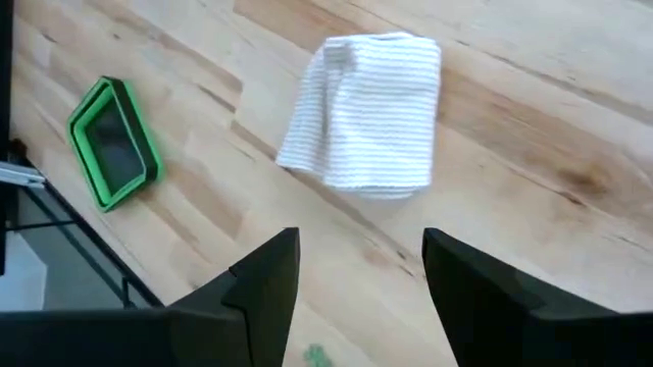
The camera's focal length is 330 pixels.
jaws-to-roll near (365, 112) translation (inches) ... 0.3 to the right, 1.2 up, 3.2 forward
